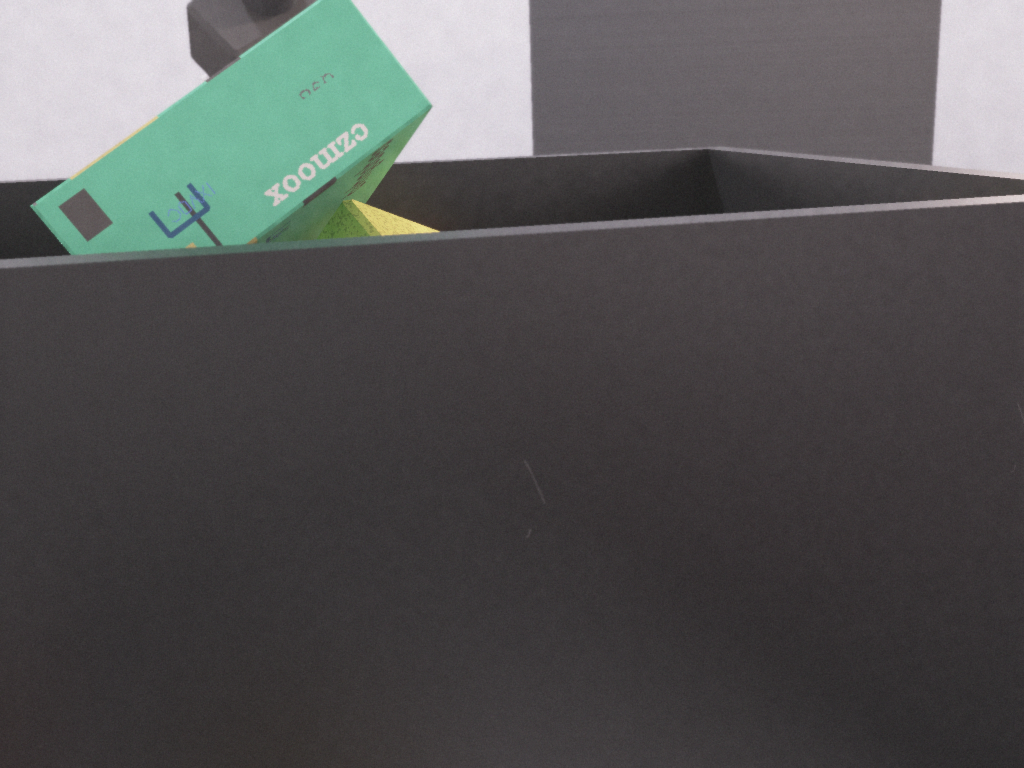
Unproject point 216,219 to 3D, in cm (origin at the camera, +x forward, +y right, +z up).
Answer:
(27.3, -7.0, 3.9)

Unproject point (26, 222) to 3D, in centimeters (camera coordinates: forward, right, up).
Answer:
(43.5, -18.3, 6.1)

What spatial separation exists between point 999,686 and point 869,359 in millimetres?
98

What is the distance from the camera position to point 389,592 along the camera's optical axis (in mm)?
241

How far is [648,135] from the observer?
1736 mm

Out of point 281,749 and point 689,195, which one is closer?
point 281,749

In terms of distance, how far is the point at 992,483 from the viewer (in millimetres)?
276

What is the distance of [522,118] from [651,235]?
3.440 m

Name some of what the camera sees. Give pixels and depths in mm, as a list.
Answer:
- box (251, 146): 276 mm

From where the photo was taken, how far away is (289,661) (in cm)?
23.9

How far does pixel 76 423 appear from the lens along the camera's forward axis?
216 mm

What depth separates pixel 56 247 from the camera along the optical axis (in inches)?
17.31

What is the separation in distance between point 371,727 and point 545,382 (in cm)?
8.3

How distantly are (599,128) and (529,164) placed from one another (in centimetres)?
131.2

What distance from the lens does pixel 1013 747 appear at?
29.7 centimetres

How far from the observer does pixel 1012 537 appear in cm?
28.2

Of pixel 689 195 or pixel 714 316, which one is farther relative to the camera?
pixel 689 195
